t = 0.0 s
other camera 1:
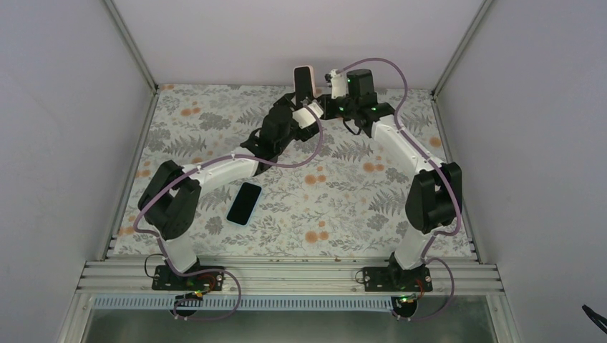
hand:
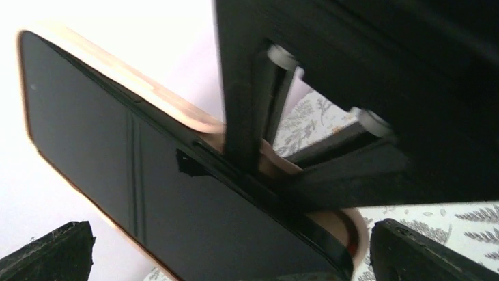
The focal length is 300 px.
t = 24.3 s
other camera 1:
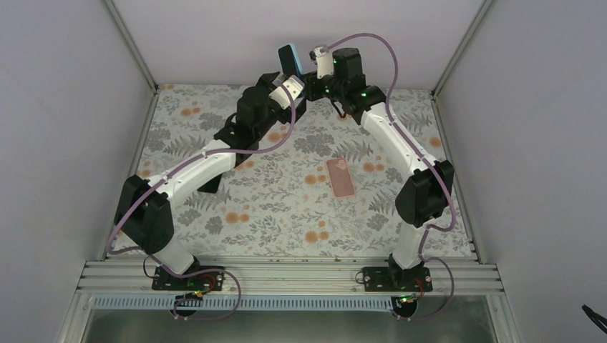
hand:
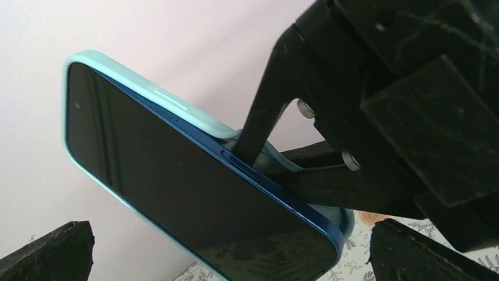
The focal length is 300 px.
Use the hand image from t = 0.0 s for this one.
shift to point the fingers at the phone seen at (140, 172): 0.03 m to the left, 0.01 m up
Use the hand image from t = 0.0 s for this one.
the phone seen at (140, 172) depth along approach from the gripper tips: 0.02 m
